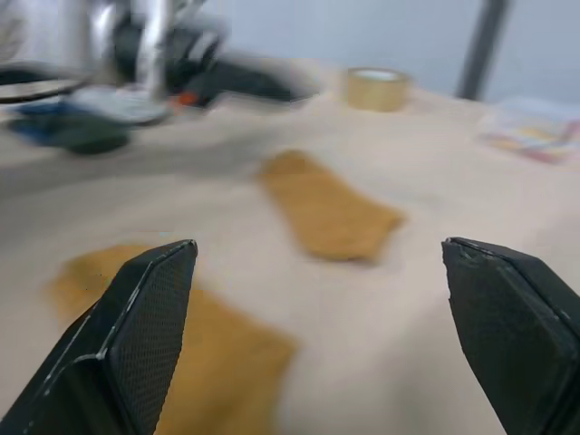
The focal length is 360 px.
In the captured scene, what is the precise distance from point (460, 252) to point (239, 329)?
0.401 feet

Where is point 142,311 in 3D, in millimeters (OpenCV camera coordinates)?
(-27, 18, 67)

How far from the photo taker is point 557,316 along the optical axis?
61 millimetres

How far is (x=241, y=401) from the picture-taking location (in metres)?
0.145

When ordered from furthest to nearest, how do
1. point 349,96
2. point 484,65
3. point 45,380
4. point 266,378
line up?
point 484,65 → point 349,96 → point 266,378 → point 45,380

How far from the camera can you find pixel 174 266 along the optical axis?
3.37 inches

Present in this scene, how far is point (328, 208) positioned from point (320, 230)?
32 millimetres

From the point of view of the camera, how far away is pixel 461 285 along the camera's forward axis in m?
0.088

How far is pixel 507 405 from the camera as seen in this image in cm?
6.9

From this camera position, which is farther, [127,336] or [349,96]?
[349,96]

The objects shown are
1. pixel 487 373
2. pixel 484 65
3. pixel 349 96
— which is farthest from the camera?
pixel 484 65

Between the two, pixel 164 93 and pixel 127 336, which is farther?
pixel 164 93

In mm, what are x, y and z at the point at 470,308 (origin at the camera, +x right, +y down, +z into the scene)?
(44, 21, 83)

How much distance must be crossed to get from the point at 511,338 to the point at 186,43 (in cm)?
24.4

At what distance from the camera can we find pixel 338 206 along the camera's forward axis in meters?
0.293

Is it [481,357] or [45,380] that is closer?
[45,380]

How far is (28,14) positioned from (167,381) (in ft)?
0.844

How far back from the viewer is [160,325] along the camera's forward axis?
75mm

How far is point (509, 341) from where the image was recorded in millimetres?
69

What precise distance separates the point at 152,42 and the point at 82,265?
0.487 feet

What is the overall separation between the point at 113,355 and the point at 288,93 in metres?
0.228

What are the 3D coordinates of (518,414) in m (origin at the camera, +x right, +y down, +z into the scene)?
(0.044, 0.037, 0.066)

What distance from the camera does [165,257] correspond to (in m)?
0.082
